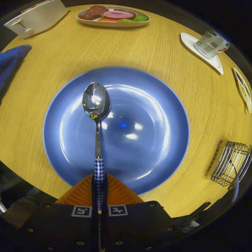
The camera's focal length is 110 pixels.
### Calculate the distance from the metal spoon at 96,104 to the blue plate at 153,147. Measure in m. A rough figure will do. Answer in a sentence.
Taking depth into account, the metal spoon at 96,104 and the blue plate at 153,147 are 0.11 m apart.

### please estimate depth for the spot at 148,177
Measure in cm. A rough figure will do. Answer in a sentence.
The spot at 148,177 lies at roughly 16 cm from the camera.

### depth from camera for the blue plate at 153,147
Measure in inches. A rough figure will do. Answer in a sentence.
The depth of the blue plate at 153,147 is 7 in.

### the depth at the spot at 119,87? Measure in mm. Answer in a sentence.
In camera coordinates, the spot at 119,87 has a depth of 160 mm.

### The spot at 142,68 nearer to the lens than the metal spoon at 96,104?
no

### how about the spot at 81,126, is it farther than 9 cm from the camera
yes

